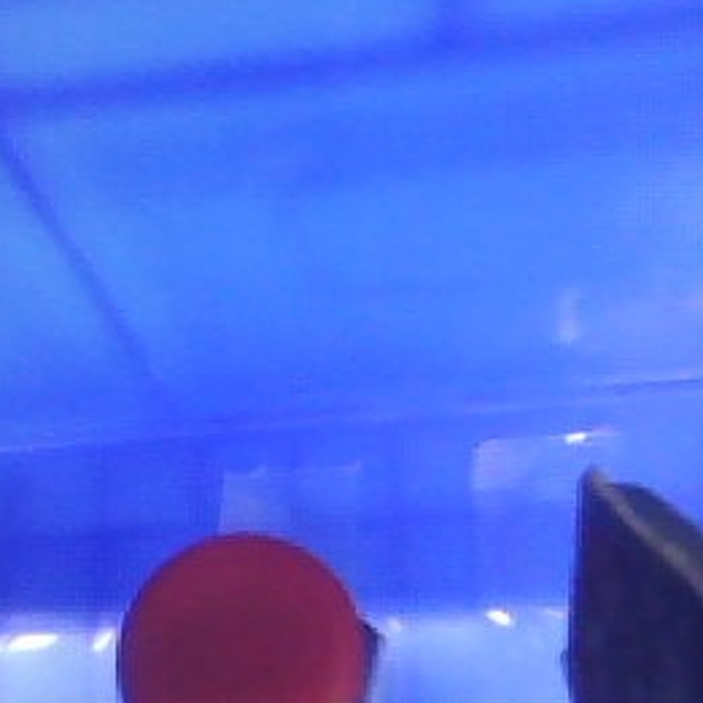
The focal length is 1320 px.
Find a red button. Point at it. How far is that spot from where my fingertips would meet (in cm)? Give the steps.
Where the fingertips would meet: pixel (273, 599), depth ≈ 11.7 cm
Red button: pixel (243, 642), depth ≈ 20.2 cm
Ahead = object depth − fingertip depth = 20.2 − 11.7 = 8.5 cm
Right of the fingertips ≈ -0.2 cm
Down from the fingertips ≈ 3.0 cm
Straight-line distance = √(ahead² + right² + down²) = √(8.5² + (-0.2)² + 3.0²) = 9.0 cm
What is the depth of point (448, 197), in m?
0.219
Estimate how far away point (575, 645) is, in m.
0.116
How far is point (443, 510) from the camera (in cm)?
28.2
